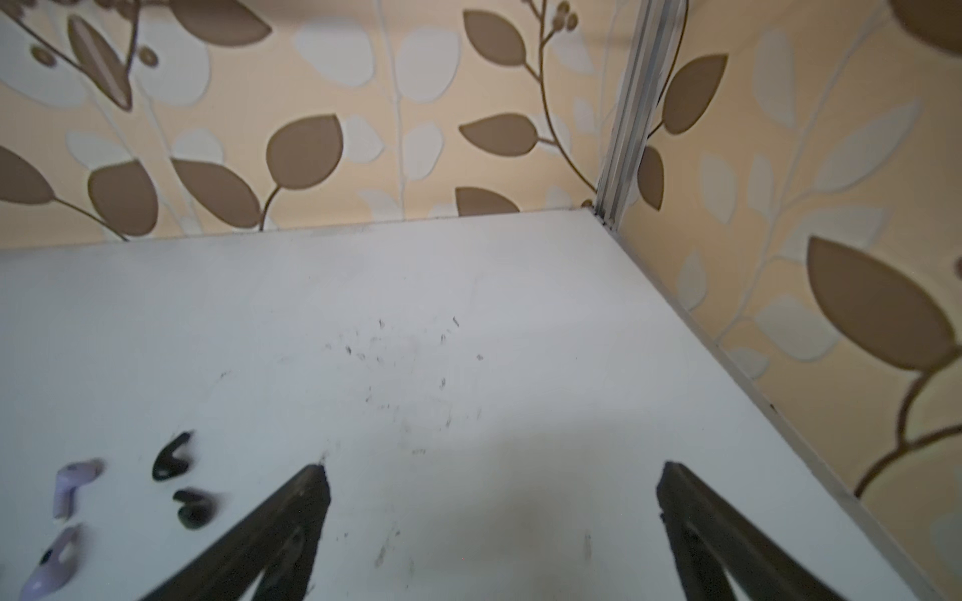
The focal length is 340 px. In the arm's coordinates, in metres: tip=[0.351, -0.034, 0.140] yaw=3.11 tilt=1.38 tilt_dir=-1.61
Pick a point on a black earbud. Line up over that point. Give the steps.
Black earbud: pixel (171, 457)
Where the gripper would land: below the picture
Error right in the picture ≈ -0.202 m
Error up in the picture ≈ 0.071 m
Picture right, in the arm's axes = (cos(yaw), sin(yaw)) = (cos(3.11), sin(3.11)) = (-1.000, 0.032)
Picture up, in the arm's axes = (-sin(yaw), cos(yaw)) = (-0.032, -1.000)
Move = error right × picture right + error up × picture up = -0.202 × (-1.000, 0.032) + 0.071 × (-0.032, -1.000) = (0.200, -0.077) m
Goal = tip + move = (0.351, -0.034) + (0.200, -0.077) = (0.551, -0.111) m
Distance to move = √(0.200² + (-0.077)²) = 0.214 m
Lined up already (within 0.02 m)? 0.214 ≥ 0.02, so no
